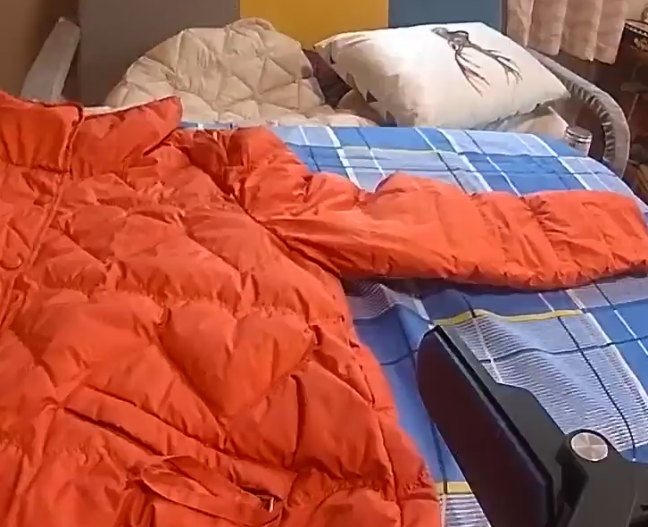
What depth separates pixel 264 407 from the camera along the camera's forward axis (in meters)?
0.307

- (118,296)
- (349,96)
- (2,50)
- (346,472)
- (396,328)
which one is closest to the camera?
(346,472)

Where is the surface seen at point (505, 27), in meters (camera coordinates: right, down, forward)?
(0.568, -0.658, 1.464)

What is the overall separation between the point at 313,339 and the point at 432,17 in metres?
1.211

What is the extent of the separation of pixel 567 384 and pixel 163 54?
91.7 centimetres

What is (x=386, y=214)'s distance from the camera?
488 mm

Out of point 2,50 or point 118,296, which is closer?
point 118,296

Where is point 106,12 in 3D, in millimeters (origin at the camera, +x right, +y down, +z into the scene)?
(-472, -560, 1068)

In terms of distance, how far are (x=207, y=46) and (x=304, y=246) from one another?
74.0cm

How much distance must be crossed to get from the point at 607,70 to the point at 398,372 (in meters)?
1.844

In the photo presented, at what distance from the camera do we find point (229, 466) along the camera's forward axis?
275 mm

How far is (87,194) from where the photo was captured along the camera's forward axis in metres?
0.474

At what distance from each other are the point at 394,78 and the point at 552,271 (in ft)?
1.968

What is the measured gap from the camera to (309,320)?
1.218ft

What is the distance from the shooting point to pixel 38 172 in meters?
0.483

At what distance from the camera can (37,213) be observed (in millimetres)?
433

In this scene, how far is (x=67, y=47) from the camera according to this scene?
0.946 meters

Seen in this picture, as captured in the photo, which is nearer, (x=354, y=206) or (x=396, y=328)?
(x=396, y=328)

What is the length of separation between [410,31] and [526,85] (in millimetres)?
280

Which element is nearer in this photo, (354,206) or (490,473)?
(490,473)

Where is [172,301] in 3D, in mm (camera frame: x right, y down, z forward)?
(-100, 27, 359)

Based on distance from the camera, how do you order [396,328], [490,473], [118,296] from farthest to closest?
1. [396,328]
2. [118,296]
3. [490,473]

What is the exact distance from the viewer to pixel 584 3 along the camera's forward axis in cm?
151.3
